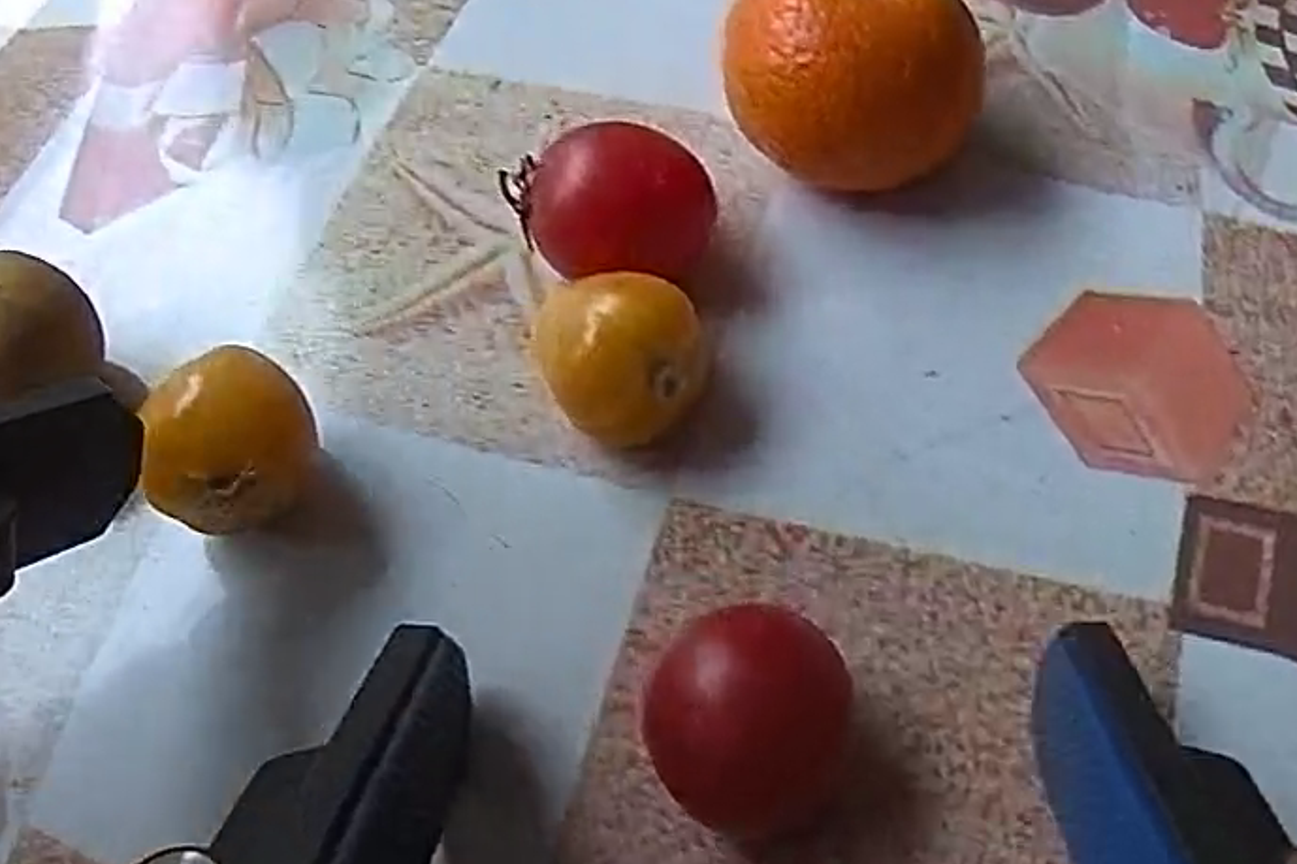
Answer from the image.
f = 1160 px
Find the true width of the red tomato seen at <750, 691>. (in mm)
I'd estimate 20 mm.
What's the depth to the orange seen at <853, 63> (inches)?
5.9 in or so.
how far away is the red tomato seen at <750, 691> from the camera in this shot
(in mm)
Estimated at 106 mm.
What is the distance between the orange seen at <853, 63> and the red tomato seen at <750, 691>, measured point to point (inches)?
3.3 in
